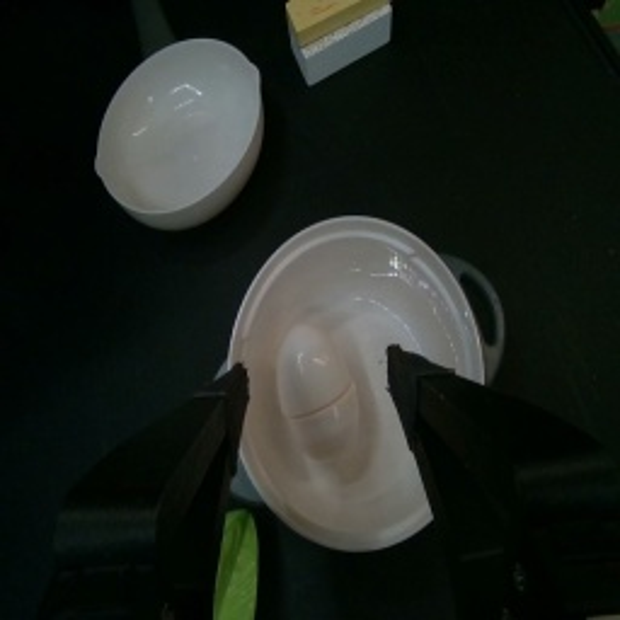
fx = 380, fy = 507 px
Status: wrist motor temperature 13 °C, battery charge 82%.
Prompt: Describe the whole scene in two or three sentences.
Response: Two dark gripper fingers reach in from the bottom of the picture over a white pot with grey handles, which holds a white, egg-shaped object. A white pan with a dark handle sits at the upper left, and a small yellow and white block-like object is near the top. Everything rests on a dark surface, with a bright green object partly visible at the lower left.

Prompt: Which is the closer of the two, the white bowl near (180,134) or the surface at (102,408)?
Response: surface at (102,408)

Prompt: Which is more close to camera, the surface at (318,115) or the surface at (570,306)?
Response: surface at (570,306)

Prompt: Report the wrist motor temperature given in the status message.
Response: The wrist motor temperature is 13 °C.

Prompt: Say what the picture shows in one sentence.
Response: The picture shows a gripper above a white pot with an egg-shaped object inside, with a white pan and a small yellow and white block-like object nearby on a dark surface.

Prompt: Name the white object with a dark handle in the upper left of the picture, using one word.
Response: Pan

